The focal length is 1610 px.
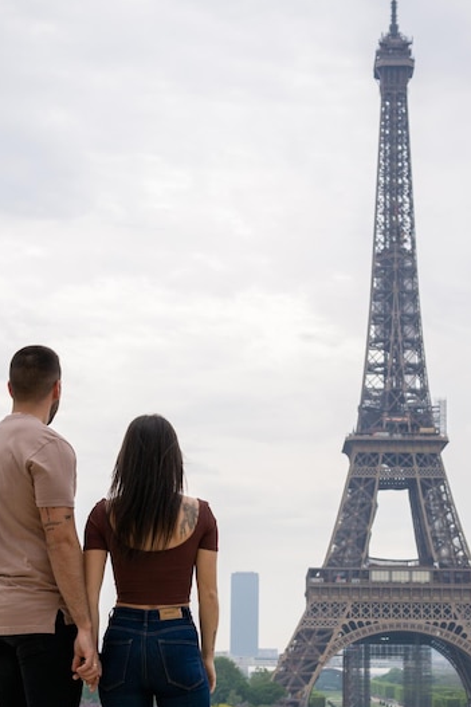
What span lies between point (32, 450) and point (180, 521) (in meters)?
0.80

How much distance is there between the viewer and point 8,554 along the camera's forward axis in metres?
7.71

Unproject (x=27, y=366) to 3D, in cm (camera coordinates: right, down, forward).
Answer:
(-102, 7, 791)

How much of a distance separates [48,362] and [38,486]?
0.65 m

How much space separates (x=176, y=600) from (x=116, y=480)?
660 millimetres

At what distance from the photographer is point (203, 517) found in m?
7.89

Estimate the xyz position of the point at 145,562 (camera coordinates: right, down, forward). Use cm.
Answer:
(-43, 101, 778)

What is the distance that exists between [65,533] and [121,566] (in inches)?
14.6

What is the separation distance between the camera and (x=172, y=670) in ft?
25.0

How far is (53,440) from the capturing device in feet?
25.1

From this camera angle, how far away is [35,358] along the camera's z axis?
7868 millimetres

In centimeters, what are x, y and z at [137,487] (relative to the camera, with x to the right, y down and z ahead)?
(-48, 65, 783)

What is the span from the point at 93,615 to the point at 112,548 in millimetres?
334

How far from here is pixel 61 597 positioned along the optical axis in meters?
7.70

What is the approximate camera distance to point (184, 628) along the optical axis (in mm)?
7684

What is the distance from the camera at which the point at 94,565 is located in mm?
7865

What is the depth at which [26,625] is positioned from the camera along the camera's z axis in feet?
24.8

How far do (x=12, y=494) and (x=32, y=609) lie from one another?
558 mm
